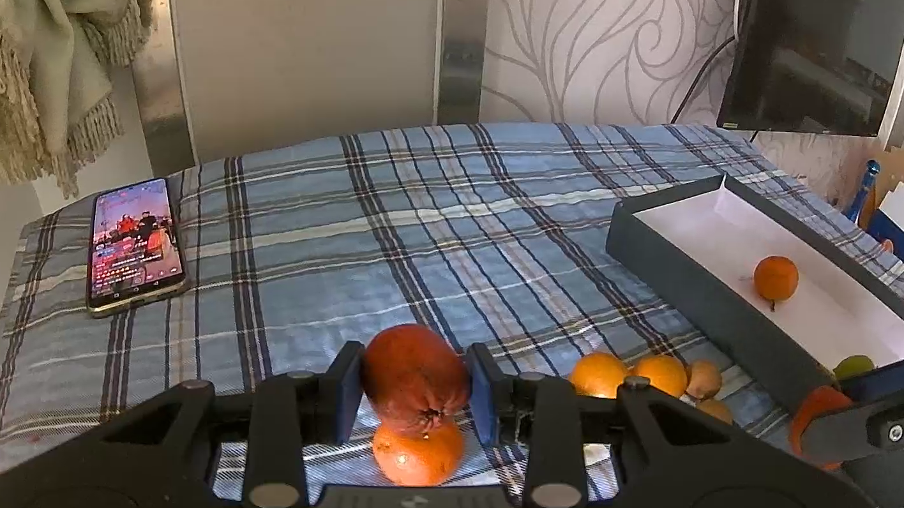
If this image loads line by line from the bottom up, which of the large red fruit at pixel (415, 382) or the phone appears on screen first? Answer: the large red fruit
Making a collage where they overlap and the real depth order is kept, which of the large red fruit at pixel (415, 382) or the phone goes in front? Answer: the large red fruit
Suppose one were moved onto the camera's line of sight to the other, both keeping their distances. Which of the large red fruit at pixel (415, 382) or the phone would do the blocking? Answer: the large red fruit
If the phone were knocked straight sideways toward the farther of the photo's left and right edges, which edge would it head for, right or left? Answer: right
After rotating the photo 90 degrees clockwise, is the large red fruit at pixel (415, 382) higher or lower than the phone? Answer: lower
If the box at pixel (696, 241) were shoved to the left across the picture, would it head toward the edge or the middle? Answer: the middle
